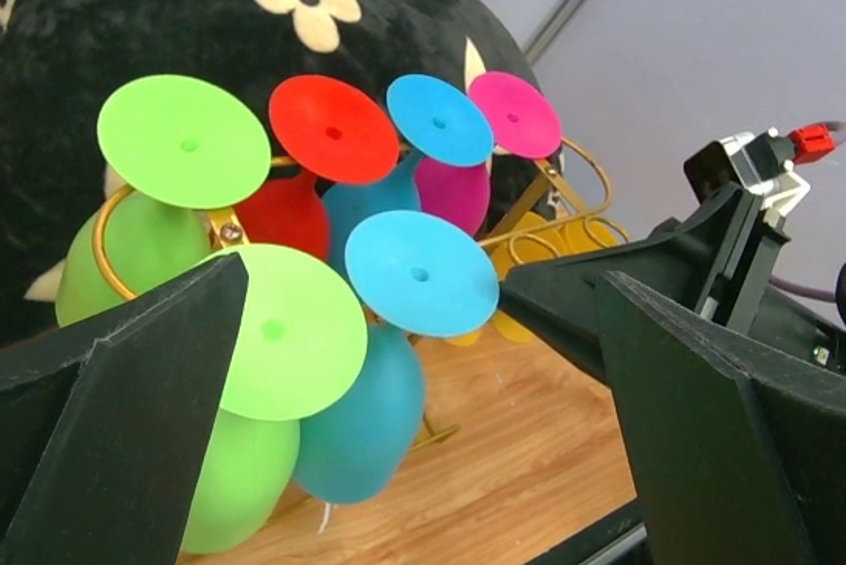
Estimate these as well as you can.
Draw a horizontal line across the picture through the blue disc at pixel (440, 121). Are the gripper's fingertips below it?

Yes.

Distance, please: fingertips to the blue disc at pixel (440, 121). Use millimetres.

The blue disc at pixel (440, 121) is 238 mm away.

